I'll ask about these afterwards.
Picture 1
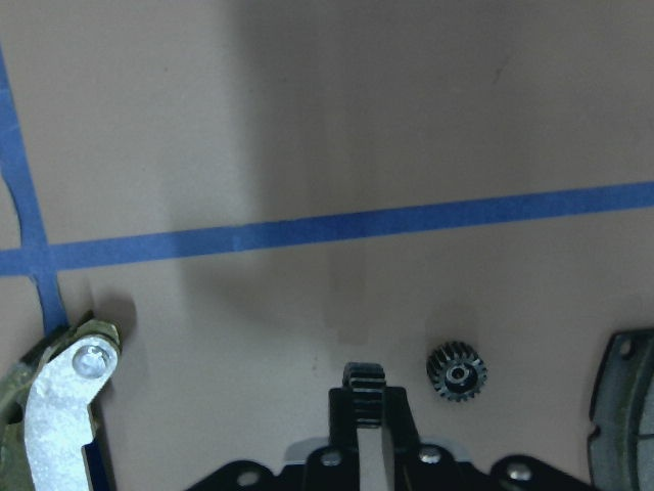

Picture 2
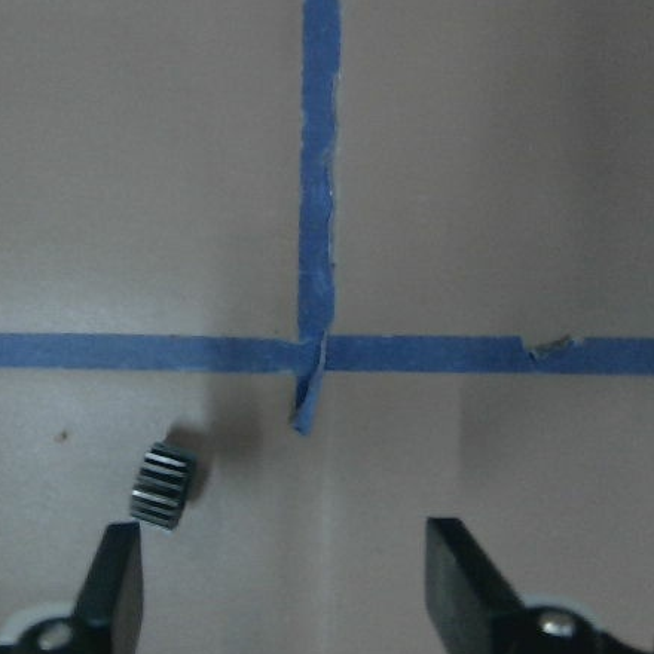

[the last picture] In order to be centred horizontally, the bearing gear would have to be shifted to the right.
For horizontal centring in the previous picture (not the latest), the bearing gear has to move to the left.
